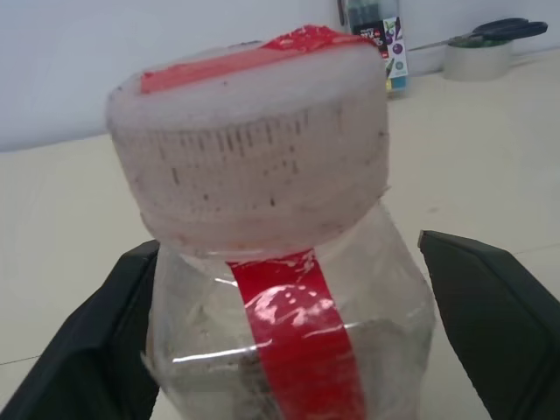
[request] Depth comparison between the spot at (500, 274) and the spot at (430, 241): which is farther?
[reply] spot at (430, 241)
[request] is the spot at (503, 290) closer than 3.8 centimeters to the camera
True or false?
[reply] false
[request] Out of the spot at (255, 263) and the spot at (508, 35), which is closer in?
[reply] spot at (255, 263)
[request] What distance separates the spot at (504, 33) from the camera (centimeters)? Digits only.
[reply] 44.1
[request] Let me know the depth of the spot at (490, 249). In centimeters, please. Digits only.
[reply] 7.6
[request] Using depth, how far is the spot at (503, 290) from the spot at (430, 241) (centimeters)? Digits only.
[reply] 2.9
[request] how far between the spot at (500, 274) and the spot at (508, 35)
In centimeters, please. Digits only.
[reply] 51.0
